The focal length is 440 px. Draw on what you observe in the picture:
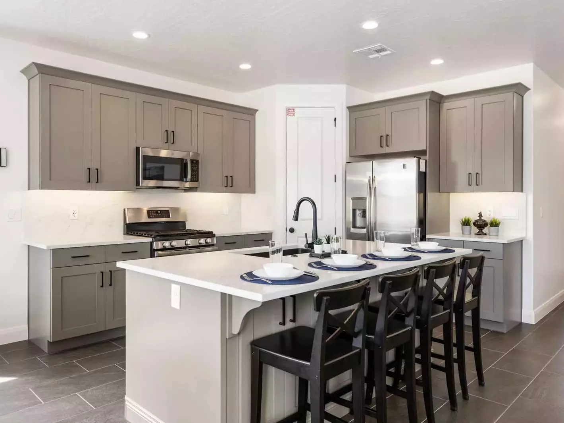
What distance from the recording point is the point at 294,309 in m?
2.27

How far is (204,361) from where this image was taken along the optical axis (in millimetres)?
1999

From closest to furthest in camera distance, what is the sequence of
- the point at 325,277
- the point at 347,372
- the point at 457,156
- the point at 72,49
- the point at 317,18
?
the point at 325,277
the point at 347,372
the point at 317,18
the point at 72,49
the point at 457,156

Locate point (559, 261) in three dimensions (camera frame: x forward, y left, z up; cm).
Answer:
(529, -332, -60)

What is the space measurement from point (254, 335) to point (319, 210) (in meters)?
3.21

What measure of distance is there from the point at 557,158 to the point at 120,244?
496cm

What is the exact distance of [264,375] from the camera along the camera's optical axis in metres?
2.12

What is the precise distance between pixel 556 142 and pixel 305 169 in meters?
2.94

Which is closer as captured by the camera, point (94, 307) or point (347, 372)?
point (347, 372)

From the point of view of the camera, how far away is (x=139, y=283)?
2391mm

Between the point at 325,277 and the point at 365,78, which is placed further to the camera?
the point at 365,78

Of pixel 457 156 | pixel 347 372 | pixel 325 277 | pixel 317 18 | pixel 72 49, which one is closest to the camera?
pixel 325 277

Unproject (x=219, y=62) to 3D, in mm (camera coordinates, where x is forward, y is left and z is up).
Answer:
(4402, 635, 1508)

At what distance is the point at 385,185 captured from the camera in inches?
187

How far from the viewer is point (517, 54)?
4179mm

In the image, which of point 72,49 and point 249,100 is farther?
point 249,100

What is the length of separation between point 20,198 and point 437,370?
3691 mm

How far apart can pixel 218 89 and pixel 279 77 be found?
0.91 m

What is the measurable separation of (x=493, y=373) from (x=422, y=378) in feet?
3.39

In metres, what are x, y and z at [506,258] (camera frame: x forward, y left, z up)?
(4.27, -2.17, -0.45)

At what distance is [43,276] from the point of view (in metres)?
3.57

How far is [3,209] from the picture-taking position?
12.3ft

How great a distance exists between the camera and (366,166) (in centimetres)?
490
